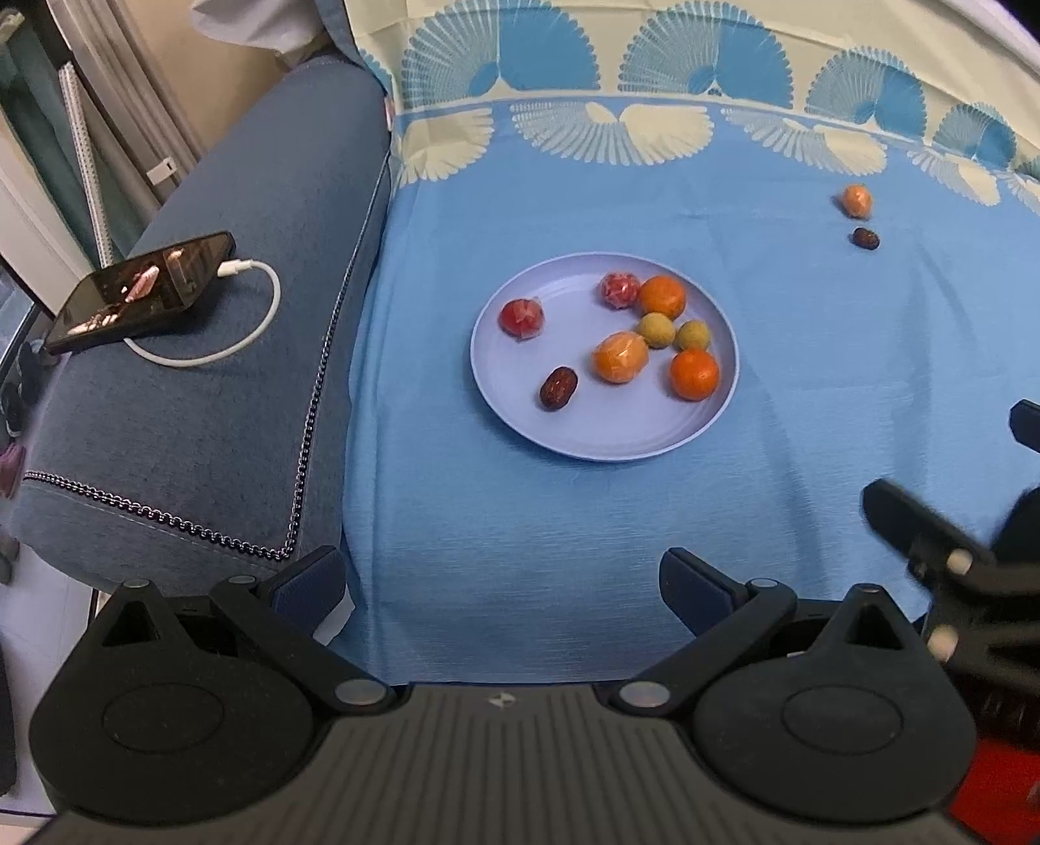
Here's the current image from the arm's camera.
Q: If a lid made to fit the plate located at (634, 420) were put over the orange fruit located at (695, 371), would it be too small? Return JSON.
A: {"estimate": "no"}
Q: Which is more likely to get stuck when fed through a small hole, the orange fruit located at (695, 371) or the plate located at (634, 420)? Return JSON.
A: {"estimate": "the plate"}
Q: If someone named the wrong side of the red fruit located at (521, 318) for the phone from the camera's view, which side would the error say: left or right? Return JSON.
A: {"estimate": "right"}
Q: Which border of the frame, right or left, lies furthest from the phone? Return JSON.
A: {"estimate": "right"}
Q: If the photo is rotated 180 degrees, on which side of the red fruit located at (521, 318) does the orange fruit located at (695, 371) appear, left or right? Return JSON.
A: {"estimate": "left"}
